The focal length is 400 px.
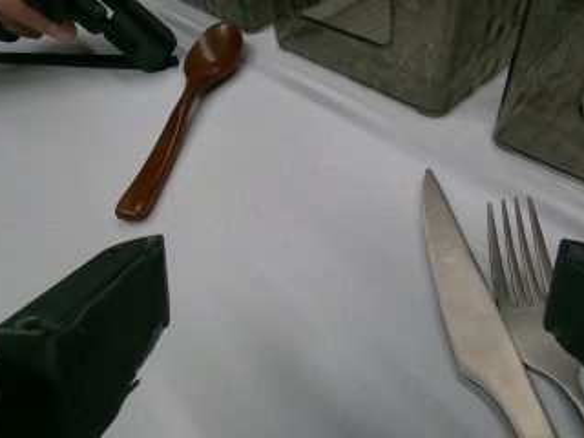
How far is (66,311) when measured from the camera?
59mm

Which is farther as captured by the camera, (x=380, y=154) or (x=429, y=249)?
(x=380, y=154)

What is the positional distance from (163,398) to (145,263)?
0.295 ft

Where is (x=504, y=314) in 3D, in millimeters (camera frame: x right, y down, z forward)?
(78, 35, 140)

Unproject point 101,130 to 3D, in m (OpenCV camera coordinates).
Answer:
(-0.123, -0.057, 0.262)

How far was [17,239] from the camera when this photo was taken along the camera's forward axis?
210mm

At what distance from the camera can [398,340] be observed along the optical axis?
14.2 cm

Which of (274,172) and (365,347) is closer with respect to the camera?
(365,347)

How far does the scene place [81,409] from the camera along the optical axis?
0.061 m

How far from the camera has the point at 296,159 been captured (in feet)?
0.702

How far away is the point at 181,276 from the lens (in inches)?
6.98

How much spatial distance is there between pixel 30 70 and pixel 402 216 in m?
0.332

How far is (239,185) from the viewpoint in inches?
8.21

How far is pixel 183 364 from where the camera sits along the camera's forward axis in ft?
0.495

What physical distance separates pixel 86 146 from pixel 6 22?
0.125 metres

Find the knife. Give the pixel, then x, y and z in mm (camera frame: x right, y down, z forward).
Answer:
[462,294], at (64, 29, 146)

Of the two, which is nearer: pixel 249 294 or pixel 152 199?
pixel 249 294

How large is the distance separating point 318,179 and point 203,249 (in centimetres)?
6.6
